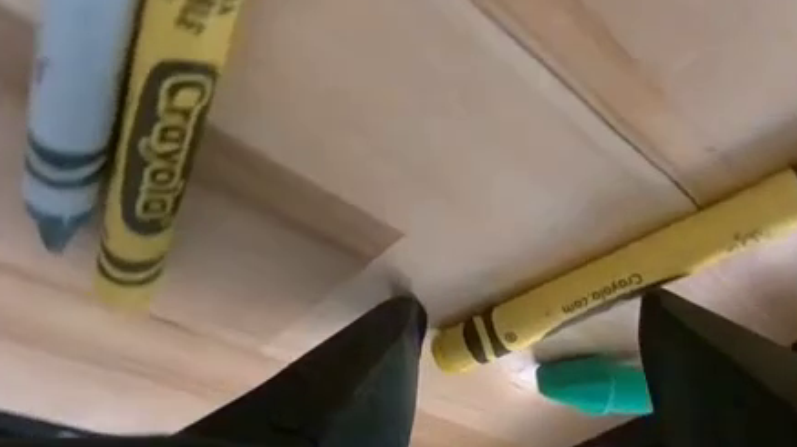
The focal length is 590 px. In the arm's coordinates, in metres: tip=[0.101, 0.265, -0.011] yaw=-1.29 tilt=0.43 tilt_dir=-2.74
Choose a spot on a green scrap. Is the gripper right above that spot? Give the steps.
Green scrap: pixel (589, 385)
Going straight down, the gripper lands at: (539, 311)
Offset right in the picture ≈ 0.011 m
Offset up in the picture ≈ -0.018 m
Picture right, in the arm's axes = (cos(yaw), sin(yaw)) = (cos(-1.29), sin(-1.29)) = (0.277, -0.961)
Picture up, in the arm's axes = (-sin(yaw), cos(yaw)) = (0.961, 0.277)
Move = offset right × picture right + offset up × picture up = 0.011 × (0.277, -0.961) + (-0.018) × (0.961, 0.277) = (-0.014, -0.016) m
Goal = tip + move = (0.101, 0.265) + (-0.014, -0.016) = (0.087, 0.249) m
Distance to move = √((-0.014)² + (-0.016)²) = 0.021 m
Lined up (within 0.02 m)? 0.021 ≥ 0.02, so no
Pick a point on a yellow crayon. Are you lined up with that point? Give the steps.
Yellow crayon: pixel (701, 245)
Going straight down, the gripper lands at: (539, 311)
Offset right in the picture ≈ 0.022 m
Offset up in the picture ≈ 0.024 m
Picture right, in the arm's axes = (cos(yaw), sin(yaw)) = (cos(-1.29), sin(-1.29)) = (0.277, -0.961)
Picture up, in the arm's axes = (-sin(yaw), cos(yaw)) = (0.961, 0.277)
Move = offset right × picture right + offset up × picture up = 0.022 × (0.277, -0.961) + 0.024 × (0.961, 0.277) = (0.029, -0.014) m
Goal = tip + move = (0.101, 0.265) + (0.029, -0.014) = (0.130, 0.251) m
Distance to move = √(0.029² + (-0.014)²) = 0.032 m
Lined up (within 0.02 m)? 0.032 ≥ 0.02, so no
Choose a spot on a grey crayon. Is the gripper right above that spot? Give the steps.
Grey crayon: pixel (70, 48)
Going straight down, the gripper lands at: (539, 311)
Offset right in the picture ≈ -0.051 m
Offset up in the picture ≈ 0.061 m
Picture right, in the arm's axes = (cos(yaw), sin(yaw)) = (cos(-1.29), sin(-1.29)) = (0.277, -0.961)
Picture up, in the arm's axes = (-sin(yaw), cos(yaw)) = (0.961, 0.277)
Move = offset right × picture right + offset up × picture up = -0.051 × (0.277, -0.961) + 0.061 × (0.961, 0.277) = (0.044, 0.066) m
Goal = tip + move = (0.101, 0.265) + (0.044, 0.066) = (0.145, 0.331) m
Distance to move = √(0.044² + 0.066²) = 0.079 m
Lined up (within 0.02 m)? 0.079 ≥ 0.02, so no
